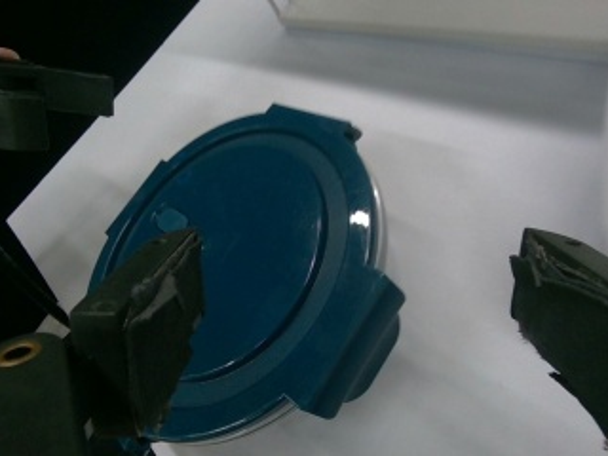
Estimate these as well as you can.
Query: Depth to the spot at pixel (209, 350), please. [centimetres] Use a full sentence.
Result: The camera is separated from the spot at pixel (209, 350) by 15.1 centimeters.
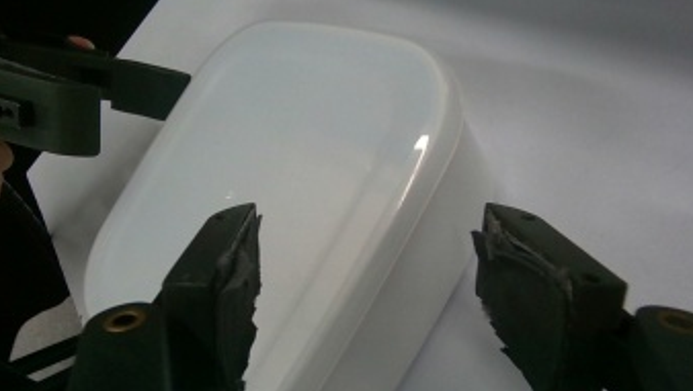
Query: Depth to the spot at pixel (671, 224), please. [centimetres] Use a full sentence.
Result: The camera is separated from the spot at pixel (671, 224) by 13.0 centimeters.
